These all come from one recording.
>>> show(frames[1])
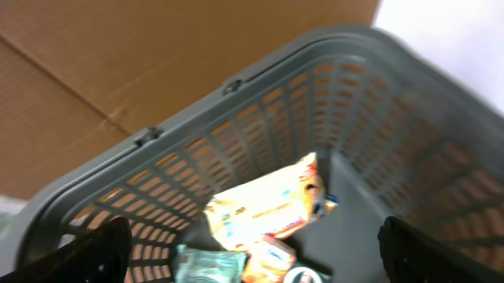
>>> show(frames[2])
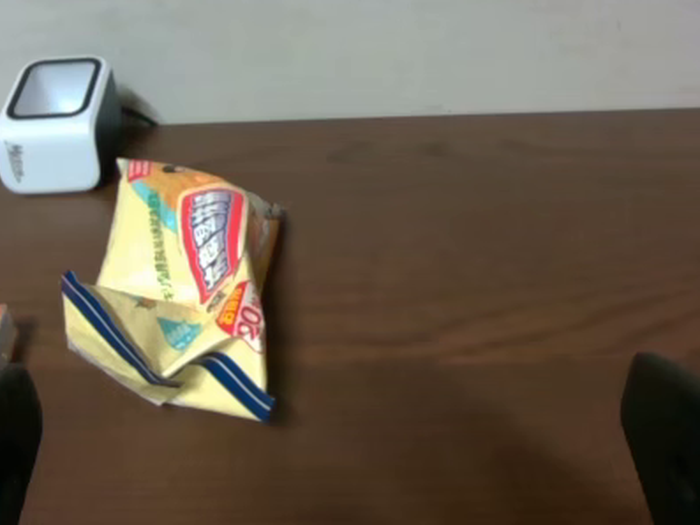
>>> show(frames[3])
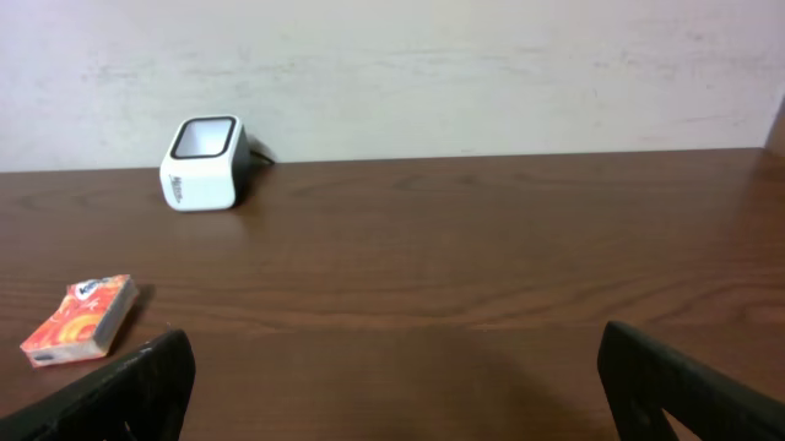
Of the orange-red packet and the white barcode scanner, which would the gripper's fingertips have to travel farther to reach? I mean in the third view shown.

the white barcode scanner

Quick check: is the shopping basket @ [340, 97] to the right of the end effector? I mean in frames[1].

yes

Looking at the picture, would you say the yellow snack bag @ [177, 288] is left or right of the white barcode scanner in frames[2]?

right

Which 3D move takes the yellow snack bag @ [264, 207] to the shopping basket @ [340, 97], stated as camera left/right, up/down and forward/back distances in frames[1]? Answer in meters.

right by 0.101 m, up by 0.165 m, back by 0.054 m

